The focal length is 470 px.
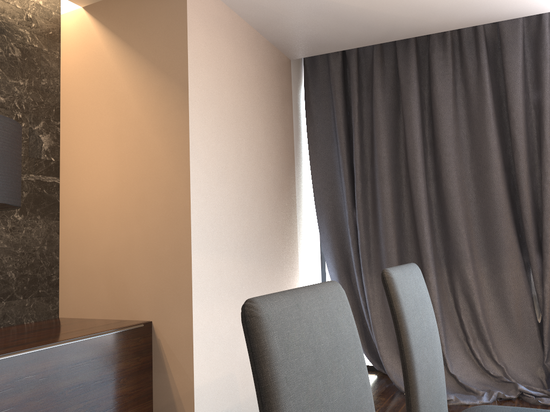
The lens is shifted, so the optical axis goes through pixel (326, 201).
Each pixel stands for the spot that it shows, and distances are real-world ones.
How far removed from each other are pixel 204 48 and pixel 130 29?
1.43 feet

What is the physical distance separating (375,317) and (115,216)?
6.31ft

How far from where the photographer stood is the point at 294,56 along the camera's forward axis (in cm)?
365

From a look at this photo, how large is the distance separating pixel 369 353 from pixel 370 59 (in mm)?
2328

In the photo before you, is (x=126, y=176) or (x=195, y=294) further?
(x=126, y=176)

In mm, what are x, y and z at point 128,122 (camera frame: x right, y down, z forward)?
(-1083, -433, 2581)

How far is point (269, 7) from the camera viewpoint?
2.89 m

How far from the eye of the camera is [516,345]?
3321 mm

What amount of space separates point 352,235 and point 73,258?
1.93 meters

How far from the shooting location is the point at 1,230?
2459 millimetres

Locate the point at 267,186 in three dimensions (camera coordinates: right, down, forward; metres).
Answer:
(-0.40, -0.10, 3.19)

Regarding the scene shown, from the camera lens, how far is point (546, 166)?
3273 millimetres

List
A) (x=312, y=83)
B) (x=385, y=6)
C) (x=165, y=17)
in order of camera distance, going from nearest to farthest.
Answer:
(x=165, y=17), (x=385, y=6), (x=312, y=83)

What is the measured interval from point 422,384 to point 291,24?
2.52 m

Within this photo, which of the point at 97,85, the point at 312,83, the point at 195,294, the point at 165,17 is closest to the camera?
the point at 195,294

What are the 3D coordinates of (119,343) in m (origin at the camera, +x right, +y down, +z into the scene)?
(-0.98, 0.67, 2.23)

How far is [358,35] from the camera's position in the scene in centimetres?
334

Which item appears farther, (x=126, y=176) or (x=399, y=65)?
(x=399, y=65)

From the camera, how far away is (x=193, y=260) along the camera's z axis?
2.35 meters

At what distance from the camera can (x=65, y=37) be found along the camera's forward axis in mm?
2843

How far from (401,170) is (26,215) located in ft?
8.18

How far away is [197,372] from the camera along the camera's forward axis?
232 centimetres
